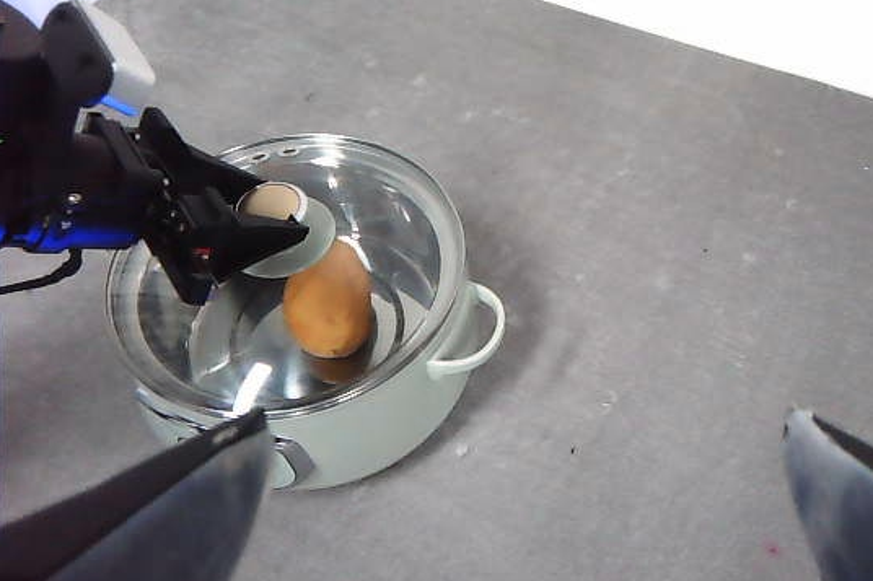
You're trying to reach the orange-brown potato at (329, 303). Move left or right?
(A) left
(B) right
A
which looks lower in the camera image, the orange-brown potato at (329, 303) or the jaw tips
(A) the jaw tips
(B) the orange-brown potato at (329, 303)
A
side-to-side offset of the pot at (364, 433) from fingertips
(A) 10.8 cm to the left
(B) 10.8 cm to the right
A
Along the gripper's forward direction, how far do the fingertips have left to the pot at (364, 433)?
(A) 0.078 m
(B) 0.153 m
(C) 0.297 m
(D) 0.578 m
C
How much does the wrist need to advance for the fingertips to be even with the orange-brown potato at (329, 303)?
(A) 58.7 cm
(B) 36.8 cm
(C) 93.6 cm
B
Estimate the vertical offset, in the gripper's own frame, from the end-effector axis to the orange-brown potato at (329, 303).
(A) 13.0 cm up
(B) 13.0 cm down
B
